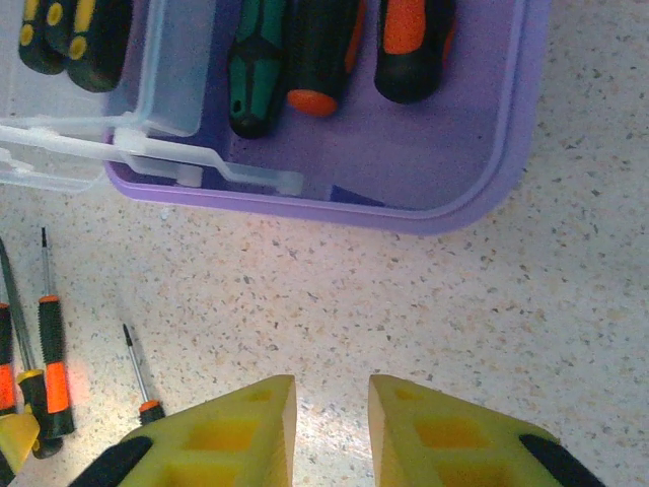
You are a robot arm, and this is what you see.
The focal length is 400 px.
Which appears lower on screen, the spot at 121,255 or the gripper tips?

In the shot, the gripper tips appear lower than the spot at 121,255.

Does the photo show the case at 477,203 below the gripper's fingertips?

No.

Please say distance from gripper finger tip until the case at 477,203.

The case at 477,203 is 0.059 m away.

